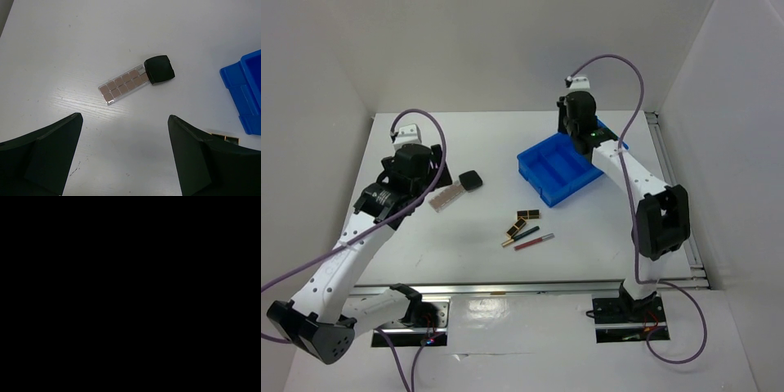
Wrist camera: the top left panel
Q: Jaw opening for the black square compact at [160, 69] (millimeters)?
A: 66 mm.
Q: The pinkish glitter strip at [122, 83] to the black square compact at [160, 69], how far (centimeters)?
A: 9.7 cm.
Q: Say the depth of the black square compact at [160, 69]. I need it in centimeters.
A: 39.3 cm.
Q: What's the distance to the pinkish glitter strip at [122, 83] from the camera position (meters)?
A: 0.395 m.
